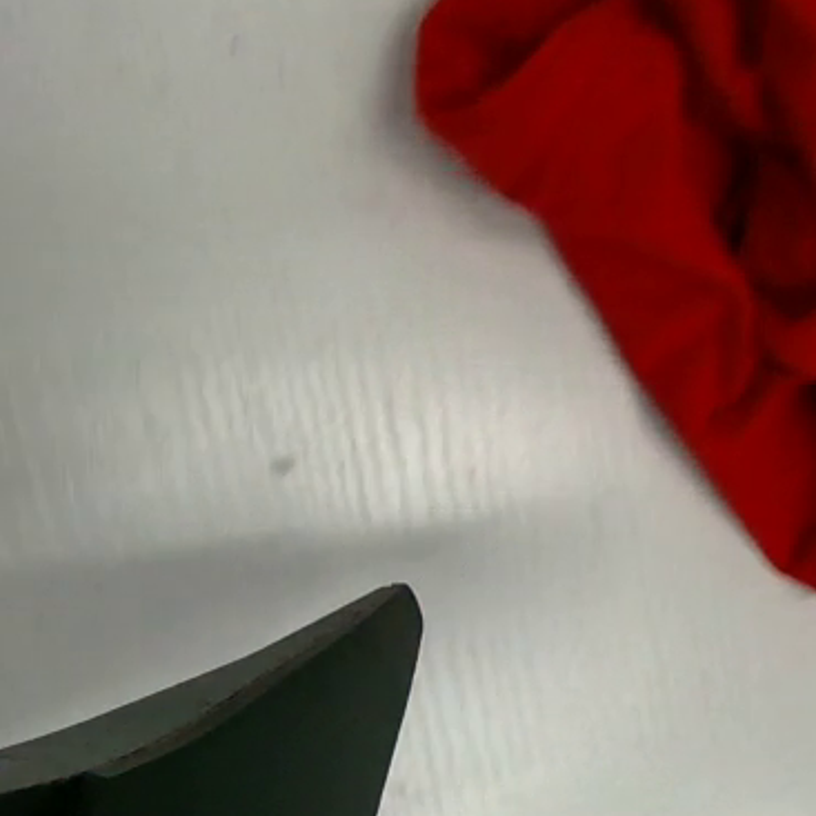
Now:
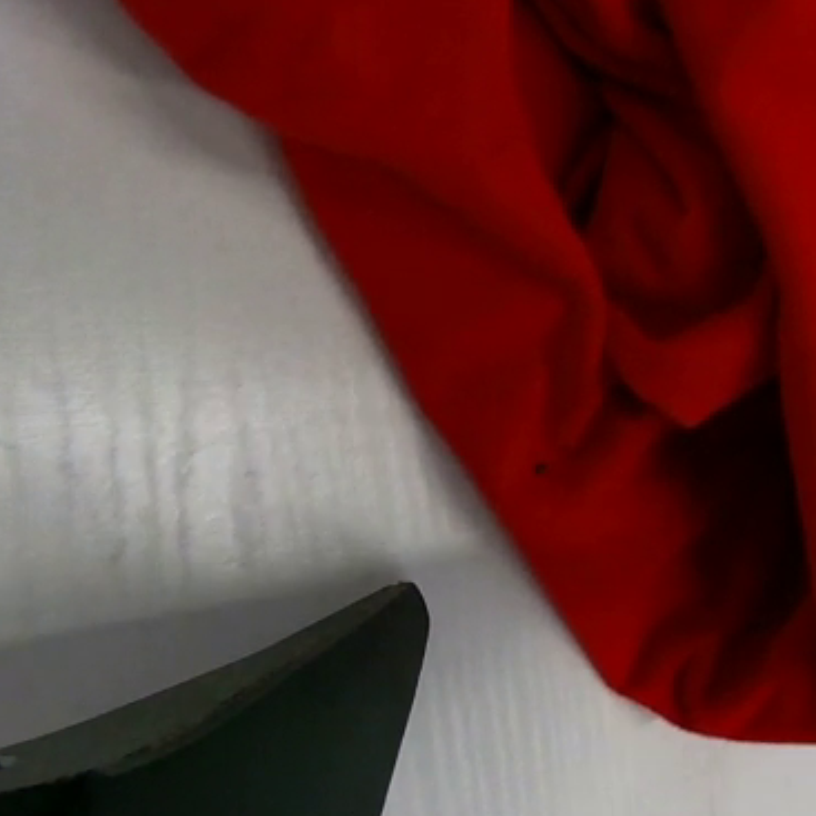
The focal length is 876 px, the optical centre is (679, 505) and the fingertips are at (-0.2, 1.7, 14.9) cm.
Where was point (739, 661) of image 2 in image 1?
out of view
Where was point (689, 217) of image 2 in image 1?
[808, 236]
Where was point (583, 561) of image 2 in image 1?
[752, 478]
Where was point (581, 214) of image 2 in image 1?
[735, 239]
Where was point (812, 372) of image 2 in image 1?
out of view
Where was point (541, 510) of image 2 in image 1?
[719, 443]
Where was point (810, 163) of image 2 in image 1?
out of view
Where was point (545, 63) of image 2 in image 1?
[709, 142]
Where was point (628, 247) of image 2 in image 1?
[768, 259]
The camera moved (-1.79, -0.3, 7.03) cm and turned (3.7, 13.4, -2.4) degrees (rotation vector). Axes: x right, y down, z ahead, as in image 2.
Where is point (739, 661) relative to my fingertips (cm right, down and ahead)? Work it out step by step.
In image 1: out of view, so can't triangulate
Estimated depth ≈ 18.4 cm
Right of the camera = (x − centre x) × depth / focal length = (739 − 679) × 18.4 / 876 = 1.3 cm
Down from the camera = (y − centre y) × depth / focal length = (661 − 505) × 18.4 / 876 = 3.3 cm
From the fingertips = (right, down, depth) − fingertips = (1.3, 3.3, 18.4) − (-0.2, 1.7, 14.9) = (1.5, 1.6, 3.5) cm
Would the fingertips close on that exact spot? no
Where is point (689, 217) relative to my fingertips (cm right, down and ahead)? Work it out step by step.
In image 1: (808, 236)
Lens distortion: small
Without the rotation = (808, 236) rotated by (-3.7, -13.4, 2.4) degrees = (611, 300)
Disparity in y = 300 − 217 = 83 px
Pixels from centre = 300 − 505 = -205 px
Depth = (focal length × move down − pixels from centre × move ahead) / disparity = (876 × (-0.3) − (-205) × 7.03) / 83 = (-262.8 − (-1441.15)) / 83 = 1178.35 / 83 = 14.2 cm
Right of the camera = (x − centre x) × depth / focal length = (689 − 679) × 14.2 / 876 = 0.2 cm
Down from the camera = (y − centre y) × depth / focal length = (217 − 505) × 14.2 / 876 = -4.7 cm
From the fingertips = (right, down, depth) − fingertips = (0.2, -4.7, 14.2) − (-0.2, 1.7, 14.9) = (0.4, -6.4, -0.7) cm
Would the fingertips close on that exact spot? no
